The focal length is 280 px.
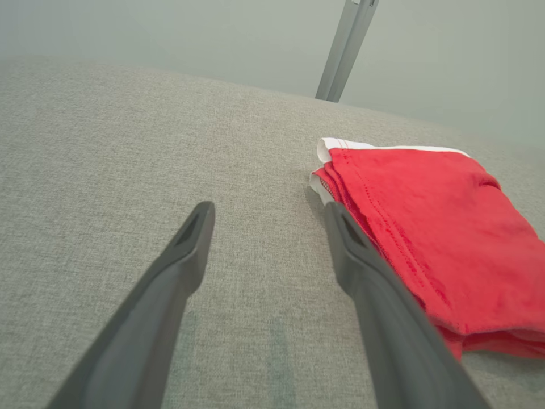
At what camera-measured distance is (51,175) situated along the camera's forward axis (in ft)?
0.573

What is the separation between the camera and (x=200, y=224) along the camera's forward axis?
0.310 ft

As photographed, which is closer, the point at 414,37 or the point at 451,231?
the point at 451,231

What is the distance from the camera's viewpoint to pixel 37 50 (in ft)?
1.758

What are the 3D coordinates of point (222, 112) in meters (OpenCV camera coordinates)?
(-0.051, -0.095, 0.280)

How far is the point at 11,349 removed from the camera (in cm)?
11.2

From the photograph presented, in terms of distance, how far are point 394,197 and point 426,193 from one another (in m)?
0.025

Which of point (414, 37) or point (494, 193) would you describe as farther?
point (414, 37)

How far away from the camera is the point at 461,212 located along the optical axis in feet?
0.626

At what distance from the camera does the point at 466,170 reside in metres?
0.216

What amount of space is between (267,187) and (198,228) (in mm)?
124

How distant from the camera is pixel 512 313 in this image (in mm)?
143

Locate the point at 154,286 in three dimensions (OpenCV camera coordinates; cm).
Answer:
(-3.1, 2.1, 7.1)

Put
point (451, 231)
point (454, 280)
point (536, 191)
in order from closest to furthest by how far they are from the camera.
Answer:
point (454, 280) < point (451, 231) < point (536, 191)

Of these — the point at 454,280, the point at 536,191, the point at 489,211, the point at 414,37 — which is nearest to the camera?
the point at 454,280

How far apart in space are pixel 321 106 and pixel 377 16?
0.360 m

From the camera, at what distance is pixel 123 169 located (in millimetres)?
192

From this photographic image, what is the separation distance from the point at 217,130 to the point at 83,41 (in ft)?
1.715

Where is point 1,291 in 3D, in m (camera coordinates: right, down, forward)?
(-0.130, 0.042, 0.124)

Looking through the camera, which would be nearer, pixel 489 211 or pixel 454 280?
pixel 454 280

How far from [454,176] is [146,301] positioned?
22.1 cm

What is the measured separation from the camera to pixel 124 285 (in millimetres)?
141

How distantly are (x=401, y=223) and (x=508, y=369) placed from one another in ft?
0.353
